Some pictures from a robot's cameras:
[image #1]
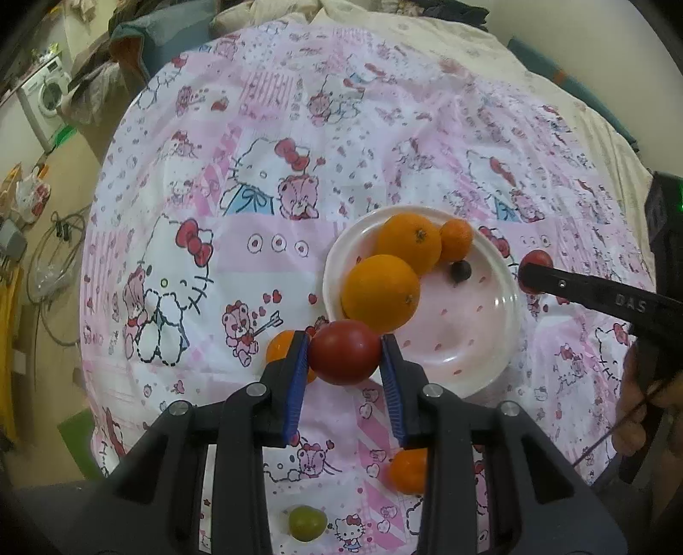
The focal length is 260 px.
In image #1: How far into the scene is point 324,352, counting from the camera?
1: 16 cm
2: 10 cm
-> 2
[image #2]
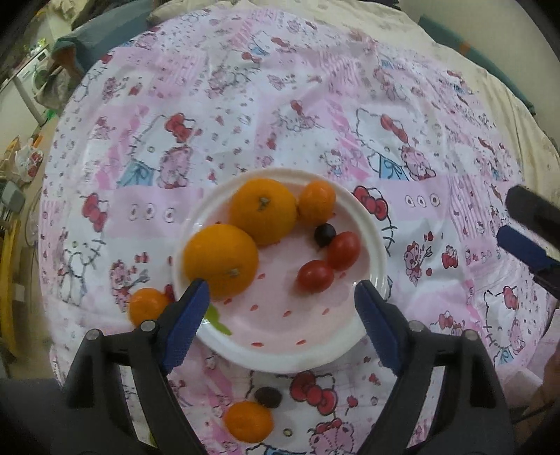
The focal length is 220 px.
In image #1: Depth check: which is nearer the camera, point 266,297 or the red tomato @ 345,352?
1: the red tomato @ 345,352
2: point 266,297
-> 1
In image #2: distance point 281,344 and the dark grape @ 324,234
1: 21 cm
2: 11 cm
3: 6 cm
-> 2
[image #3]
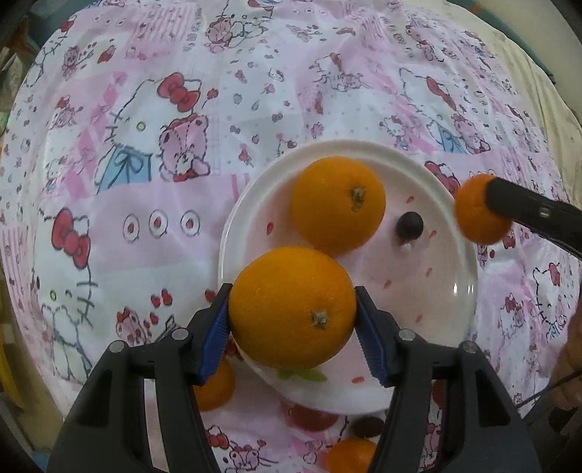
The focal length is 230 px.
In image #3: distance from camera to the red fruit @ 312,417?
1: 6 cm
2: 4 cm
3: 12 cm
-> 3
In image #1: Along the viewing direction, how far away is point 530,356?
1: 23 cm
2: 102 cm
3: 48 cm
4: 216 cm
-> 1
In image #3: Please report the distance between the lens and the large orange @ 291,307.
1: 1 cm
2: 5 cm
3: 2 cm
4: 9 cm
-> 4
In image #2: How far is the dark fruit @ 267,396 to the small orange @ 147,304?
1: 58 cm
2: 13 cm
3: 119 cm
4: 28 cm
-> 2
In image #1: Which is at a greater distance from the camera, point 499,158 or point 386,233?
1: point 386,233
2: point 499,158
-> 2
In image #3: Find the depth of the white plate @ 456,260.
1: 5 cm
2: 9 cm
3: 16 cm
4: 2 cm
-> 3
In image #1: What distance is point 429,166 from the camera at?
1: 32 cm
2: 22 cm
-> 1
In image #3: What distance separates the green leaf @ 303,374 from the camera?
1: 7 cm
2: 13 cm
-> 2
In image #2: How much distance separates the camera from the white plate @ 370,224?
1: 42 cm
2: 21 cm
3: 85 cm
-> 2
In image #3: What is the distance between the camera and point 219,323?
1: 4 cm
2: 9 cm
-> 2
